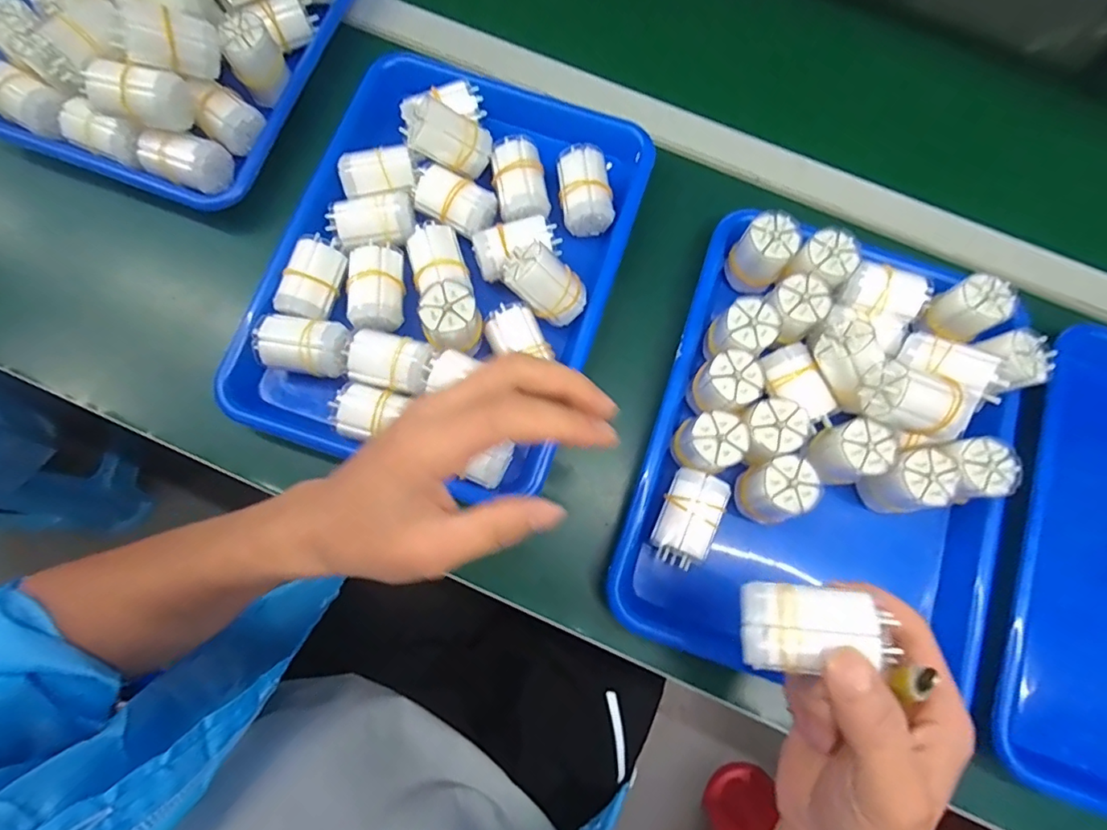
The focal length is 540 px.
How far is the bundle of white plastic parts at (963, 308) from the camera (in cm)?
39.1
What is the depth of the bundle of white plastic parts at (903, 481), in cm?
37.1
